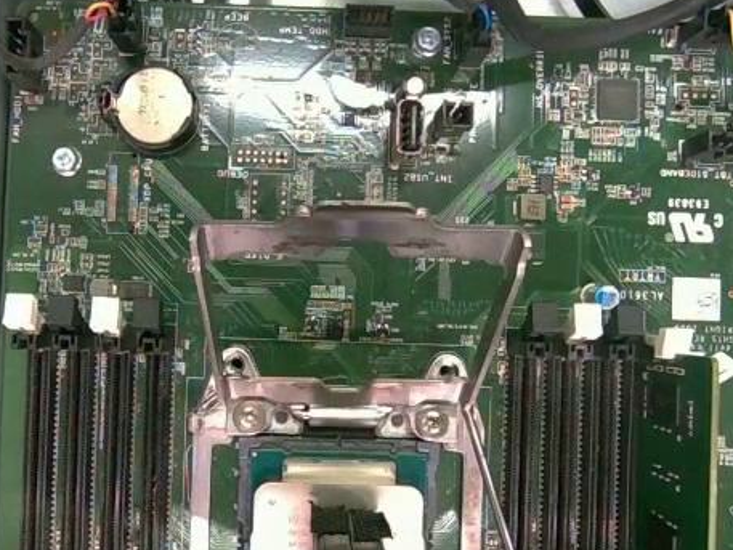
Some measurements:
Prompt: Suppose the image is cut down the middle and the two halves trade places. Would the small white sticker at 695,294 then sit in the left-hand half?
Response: Yes.

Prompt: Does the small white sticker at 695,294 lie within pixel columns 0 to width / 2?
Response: No.

